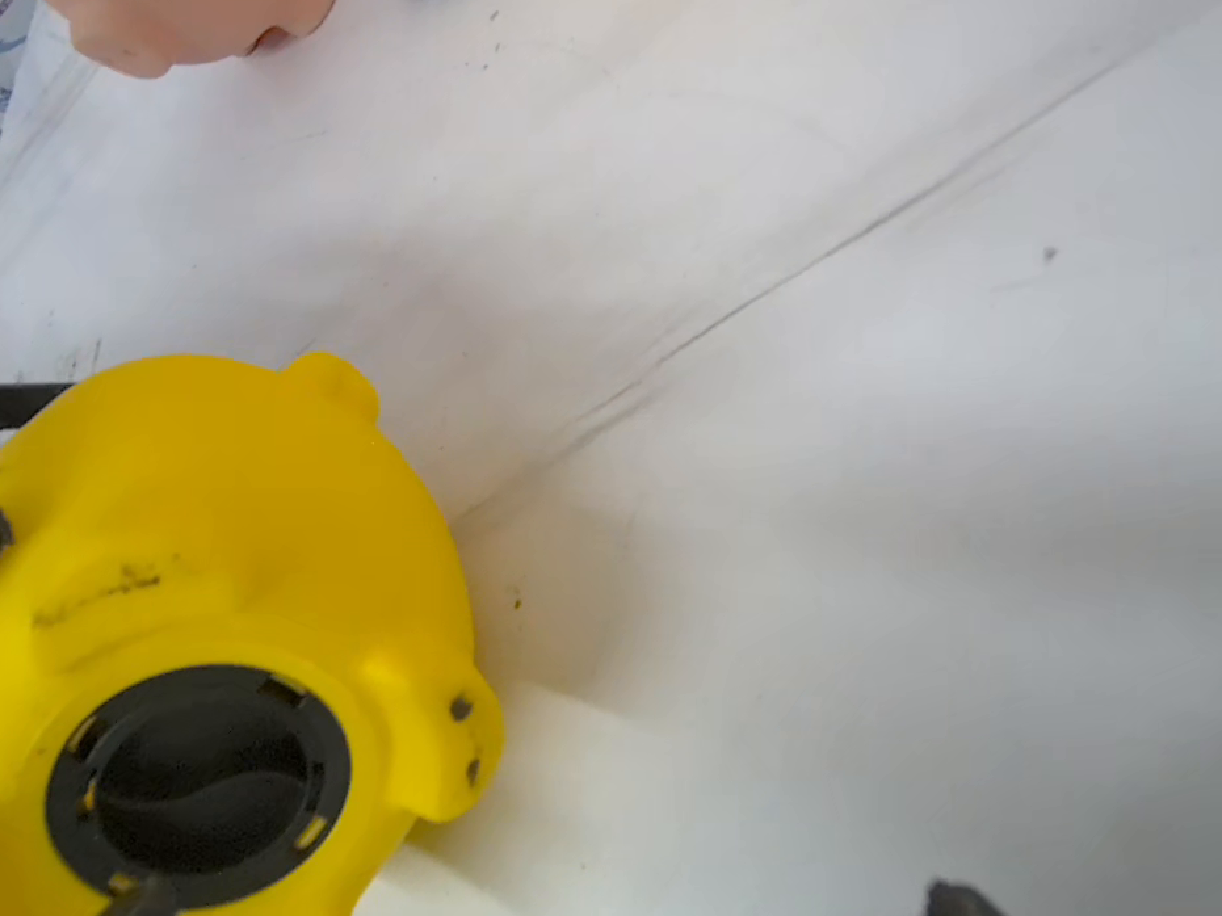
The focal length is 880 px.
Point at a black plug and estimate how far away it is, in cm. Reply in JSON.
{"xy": [198, 781], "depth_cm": 13.5}
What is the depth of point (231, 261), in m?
0.311
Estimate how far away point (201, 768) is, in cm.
13.4
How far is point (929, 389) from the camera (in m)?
0.138
